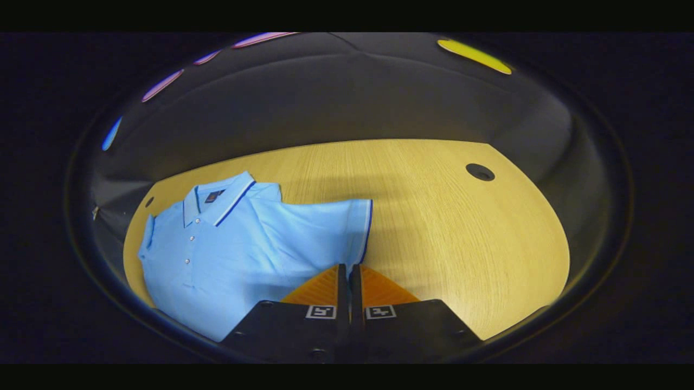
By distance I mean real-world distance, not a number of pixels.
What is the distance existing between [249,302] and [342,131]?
0.36 metres

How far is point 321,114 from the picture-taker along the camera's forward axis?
11.35 inches

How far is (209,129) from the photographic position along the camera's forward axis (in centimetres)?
26.4

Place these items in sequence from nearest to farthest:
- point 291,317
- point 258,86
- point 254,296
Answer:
point 291,317, point 254,296, point 258,86

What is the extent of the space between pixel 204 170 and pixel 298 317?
480mm

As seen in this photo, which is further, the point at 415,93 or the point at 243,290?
the point at 415,93

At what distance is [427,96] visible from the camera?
24.1cm

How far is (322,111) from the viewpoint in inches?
11.16

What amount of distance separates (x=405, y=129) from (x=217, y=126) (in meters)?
0.40

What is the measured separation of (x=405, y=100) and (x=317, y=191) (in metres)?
0.26

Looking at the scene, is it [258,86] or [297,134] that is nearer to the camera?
[258,86]

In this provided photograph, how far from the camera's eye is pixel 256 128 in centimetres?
29.9

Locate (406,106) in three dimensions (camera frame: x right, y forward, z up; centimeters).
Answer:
(12.4, 27.2, 23.0)

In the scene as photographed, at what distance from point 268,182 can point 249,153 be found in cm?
16.9

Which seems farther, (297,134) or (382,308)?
(297,134)

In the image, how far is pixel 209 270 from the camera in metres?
0.16

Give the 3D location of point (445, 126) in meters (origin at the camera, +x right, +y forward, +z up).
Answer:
(0.228, 0.305, 0.216)

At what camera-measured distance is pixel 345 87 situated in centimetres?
23.3

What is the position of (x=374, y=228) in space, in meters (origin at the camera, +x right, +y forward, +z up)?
(0.035, 0.191, -0.020)

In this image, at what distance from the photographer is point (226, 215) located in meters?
0.22

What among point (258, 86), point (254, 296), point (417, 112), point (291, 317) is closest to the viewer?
point (291, 317)

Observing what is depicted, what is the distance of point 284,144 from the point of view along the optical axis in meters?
0.35

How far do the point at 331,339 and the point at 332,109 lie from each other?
1.165 feet
